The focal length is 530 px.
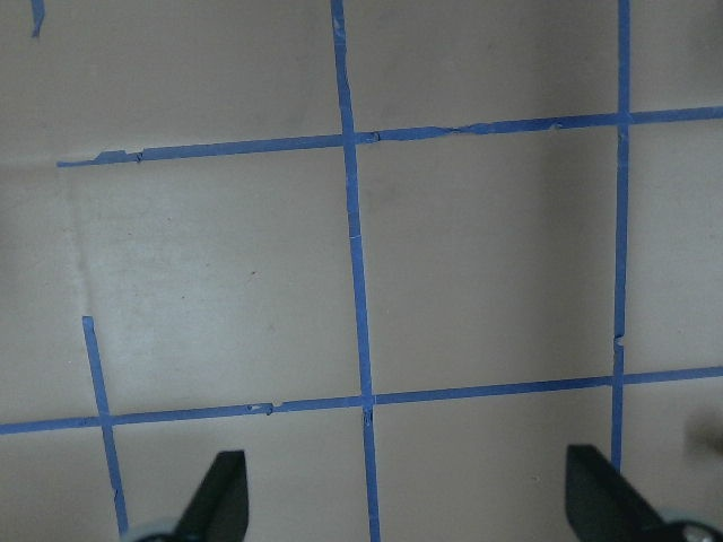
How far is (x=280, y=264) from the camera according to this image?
1.543 feet

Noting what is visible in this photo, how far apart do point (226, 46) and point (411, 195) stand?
0.20 meters

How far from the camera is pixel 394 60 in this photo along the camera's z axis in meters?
0.44

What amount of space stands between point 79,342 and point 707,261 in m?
0.58

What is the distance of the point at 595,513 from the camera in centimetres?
12.7

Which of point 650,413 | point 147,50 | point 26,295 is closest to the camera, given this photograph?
point 147,50

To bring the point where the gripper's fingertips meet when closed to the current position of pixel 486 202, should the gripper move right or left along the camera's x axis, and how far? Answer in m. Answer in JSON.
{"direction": "right", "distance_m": 0.096}

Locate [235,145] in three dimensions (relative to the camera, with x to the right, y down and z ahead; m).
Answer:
(-0.110, -0.108, 0.450)

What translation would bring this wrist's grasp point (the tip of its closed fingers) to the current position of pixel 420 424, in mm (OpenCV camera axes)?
(43, 89, 343)

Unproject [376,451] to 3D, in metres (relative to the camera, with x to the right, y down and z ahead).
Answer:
(0.012, 0.174, 0.507)

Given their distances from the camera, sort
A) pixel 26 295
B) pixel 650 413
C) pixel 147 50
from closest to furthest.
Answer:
pixel 147 50 → pixel 26 295 → pixel 650 413

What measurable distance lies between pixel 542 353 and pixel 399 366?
0.14m

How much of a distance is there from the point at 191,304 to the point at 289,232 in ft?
0.36

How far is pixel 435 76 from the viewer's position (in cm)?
44.3

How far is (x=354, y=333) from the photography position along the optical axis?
1.588 feet

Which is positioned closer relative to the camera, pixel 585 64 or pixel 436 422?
pixel 585 64

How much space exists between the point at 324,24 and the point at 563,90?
0.685ft

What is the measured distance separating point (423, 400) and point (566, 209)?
0.22 m

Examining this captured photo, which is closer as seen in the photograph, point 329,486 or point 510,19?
point 510,19

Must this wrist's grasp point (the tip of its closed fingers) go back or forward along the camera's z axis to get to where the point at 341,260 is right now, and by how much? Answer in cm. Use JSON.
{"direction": "forward", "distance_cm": 31.1}

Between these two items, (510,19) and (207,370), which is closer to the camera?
(510,19)

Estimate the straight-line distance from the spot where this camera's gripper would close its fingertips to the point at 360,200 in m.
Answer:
0.32

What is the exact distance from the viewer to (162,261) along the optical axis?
0.47 metres

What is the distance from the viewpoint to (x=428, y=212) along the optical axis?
465mm

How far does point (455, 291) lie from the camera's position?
1.571 ft

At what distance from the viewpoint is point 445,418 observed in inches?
19.77

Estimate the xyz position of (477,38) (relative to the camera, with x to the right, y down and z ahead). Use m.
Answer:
(0.095, -0.194, 0.438)
